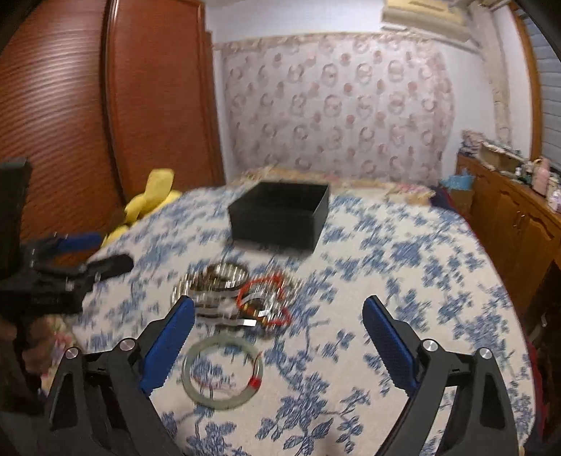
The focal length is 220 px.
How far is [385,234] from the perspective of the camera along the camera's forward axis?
0.327 metres

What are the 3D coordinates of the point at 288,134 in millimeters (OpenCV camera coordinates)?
(84, -943, 2112)

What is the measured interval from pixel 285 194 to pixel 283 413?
34.9 cm

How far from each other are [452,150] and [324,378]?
239.1 cm

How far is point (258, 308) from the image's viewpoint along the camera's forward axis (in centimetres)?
20.3

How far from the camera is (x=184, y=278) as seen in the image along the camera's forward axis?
0.247m

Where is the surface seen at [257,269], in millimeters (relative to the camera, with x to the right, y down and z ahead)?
(-29, 52, 278)

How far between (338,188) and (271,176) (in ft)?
1.511

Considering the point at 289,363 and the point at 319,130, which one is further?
the point at 319,130

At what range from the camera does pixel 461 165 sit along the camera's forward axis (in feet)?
5.021

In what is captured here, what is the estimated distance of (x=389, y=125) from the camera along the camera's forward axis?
5.761ft

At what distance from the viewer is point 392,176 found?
1967 mm

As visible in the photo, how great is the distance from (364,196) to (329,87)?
127.4 centimetres

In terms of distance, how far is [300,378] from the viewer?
0.149 metres

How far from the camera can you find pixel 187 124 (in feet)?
3.679

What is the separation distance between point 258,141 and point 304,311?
2274mm

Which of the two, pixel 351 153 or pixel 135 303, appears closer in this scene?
pixel 135 303

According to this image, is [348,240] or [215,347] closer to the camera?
[215,347]

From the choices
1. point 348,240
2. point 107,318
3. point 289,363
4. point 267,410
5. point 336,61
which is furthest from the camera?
point 336,61

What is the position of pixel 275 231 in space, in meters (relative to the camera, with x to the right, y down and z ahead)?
(-0.007, 0.004, 0.305)

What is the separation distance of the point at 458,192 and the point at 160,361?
78.10 inches

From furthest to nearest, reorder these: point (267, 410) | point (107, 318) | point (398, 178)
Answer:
point (398, 178), point (107, 318), point (267, 410)

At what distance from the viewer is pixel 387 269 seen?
0.257 metres
